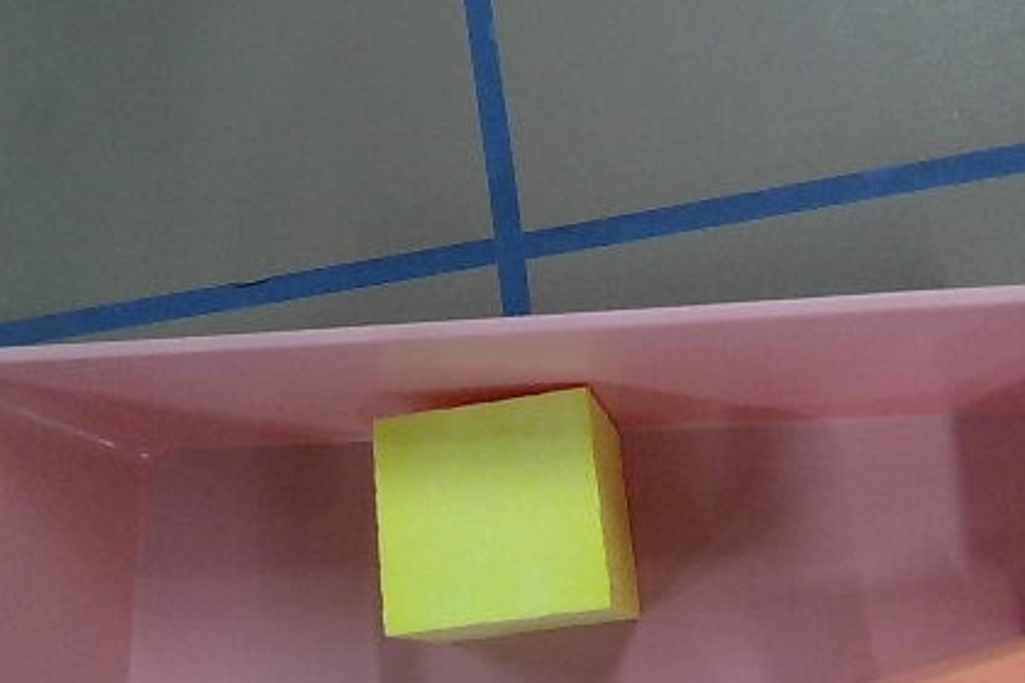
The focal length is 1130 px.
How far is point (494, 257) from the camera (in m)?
0.394
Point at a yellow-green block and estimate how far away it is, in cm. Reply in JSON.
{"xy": [501, 491], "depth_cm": 30.9}
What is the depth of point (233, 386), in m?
0.321
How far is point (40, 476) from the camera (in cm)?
34.2
